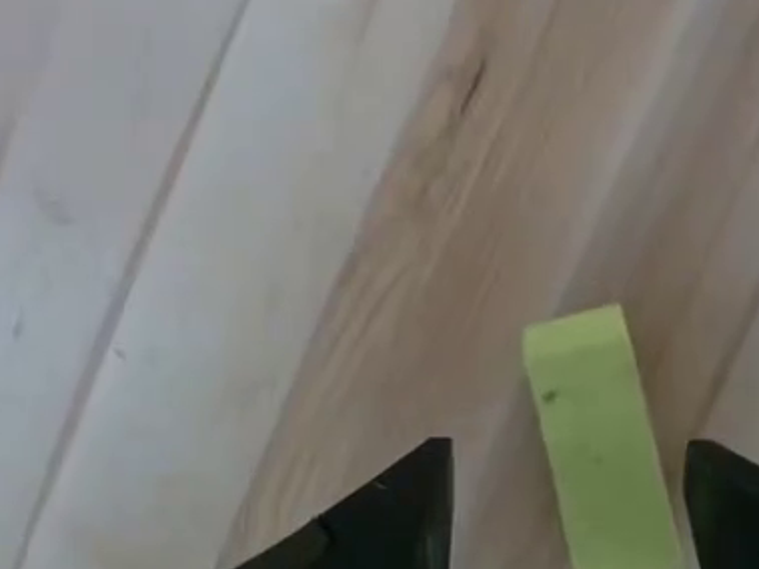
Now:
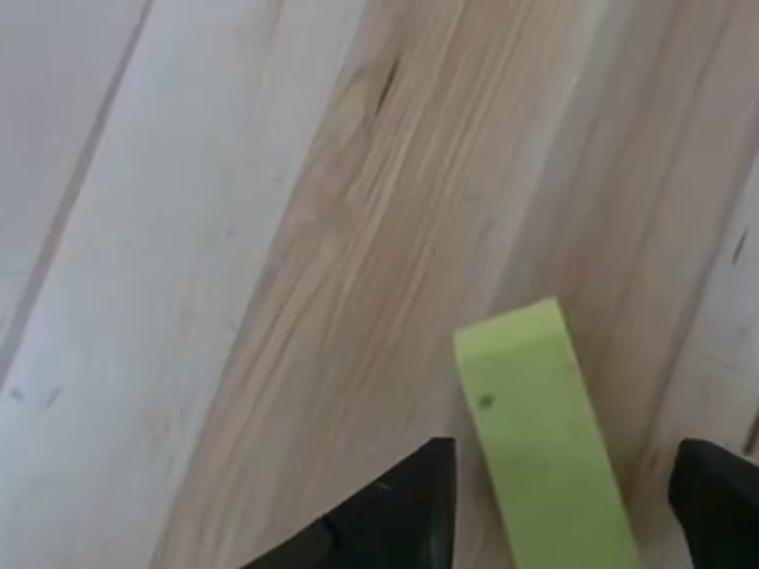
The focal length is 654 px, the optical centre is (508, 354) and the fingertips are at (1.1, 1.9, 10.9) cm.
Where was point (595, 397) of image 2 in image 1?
[650, 396]
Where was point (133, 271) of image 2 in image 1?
[227, 253]
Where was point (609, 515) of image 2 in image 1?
[655, 503]
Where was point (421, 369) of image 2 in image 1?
[492, 358]
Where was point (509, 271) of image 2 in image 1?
[578, 273]
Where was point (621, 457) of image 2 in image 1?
[670, 451]
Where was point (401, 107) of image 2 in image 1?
[484, 110]
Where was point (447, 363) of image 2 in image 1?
[516, 356]
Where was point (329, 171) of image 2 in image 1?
[412, 167]
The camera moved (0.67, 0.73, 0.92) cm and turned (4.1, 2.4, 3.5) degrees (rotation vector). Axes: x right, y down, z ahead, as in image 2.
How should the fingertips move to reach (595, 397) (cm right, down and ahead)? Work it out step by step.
Match in image 1: (650, 396)
Lens distortion: small
Corrected for the turn = (650, 396) rotated by (-4.1, -2.4, -3.5) degrees = (626, 435)
Parallax in y = 435 - 397 = 38 px
Pixels from centre = 435 - 354 = 81 px
Depth = (focal length · move down - pixels from centre · move ahead) / parallax = (654 · 0.73 - 81 · 0.92) / 38 = (477.42 - 74.52) / 38 = 402.9 / 38 = 10.6 cm
Right of the camera = (x - centre x) · depth / focal length = (595 - 508) · 10.6 / 654 = 1.4 cm
Down from the camera = (y - centre y) · depth / focal length = (397 - 354) · 10.6 / 654 = 0.7 cm
From the fingertips = (right, down, depth) - fingertips = (1.4, 0.7, 10.6) - (1.1, 1.9, 10.9) = (0.3, -1.2, -0.3) cm
Is that point where the fingertips would close? maybe
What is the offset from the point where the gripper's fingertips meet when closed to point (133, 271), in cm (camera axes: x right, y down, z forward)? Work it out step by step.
Match in image 1: (227, 253)
Lens distortion: small
Corrected for the turn = (227, 253) rotated by (-4.1, -2.4, -3.5) degrees = (192, 317)
Parallax in x = 192 - 133 = 59 px
Pixels from centre = 192 - 508 = -316 px
Depth = (focal length · move right - pixels from centre · move ahead) / parallax = (654 · 0.67 - (-316) · 0.92) / 59 = (438.18 - (-290.72)) / 59 = 728.9 / 59 = 12.4 cm
Right of the camera = (x - centre x) · depth / focal length = (133 - 508) · 12.4 / 654 = -7.1 cm
Down from the camera = (y - centre y) · depth / focal length = (271 - 354) · 12.4 / 654 = -1.6 cm
From the fingertips = (right, down, depth) - fingertips = (-7.1, -1.6, 12.4) - (1.1, 1.9, 10.9) = (-8.2, -3.5, 1.5) cm
Is that point where the fingertips would close? no
